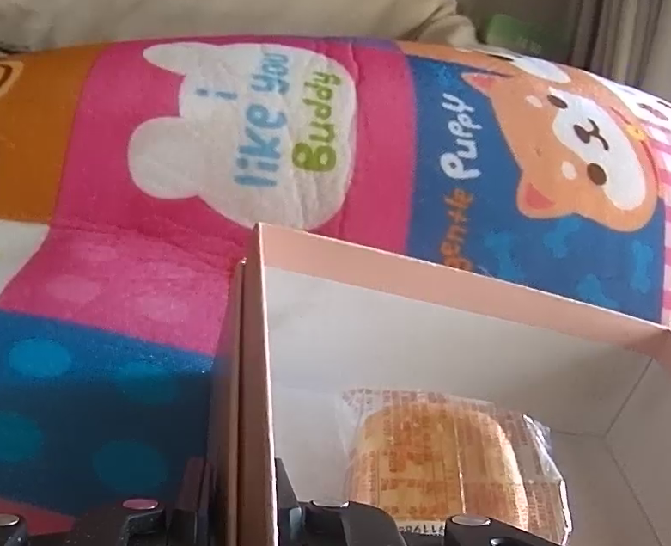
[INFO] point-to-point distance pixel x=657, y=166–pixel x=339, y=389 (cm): 34.7
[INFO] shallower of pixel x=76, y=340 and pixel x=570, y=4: pixel x=76, y=340
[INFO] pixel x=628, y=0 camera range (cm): 82.6
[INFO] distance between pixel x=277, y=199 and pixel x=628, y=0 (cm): 76.3
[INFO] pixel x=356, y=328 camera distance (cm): 22.4
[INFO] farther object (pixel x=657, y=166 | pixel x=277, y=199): pixel x=657, y=166
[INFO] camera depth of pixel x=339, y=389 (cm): 22.9
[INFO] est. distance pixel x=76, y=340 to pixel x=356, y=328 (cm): 10.8
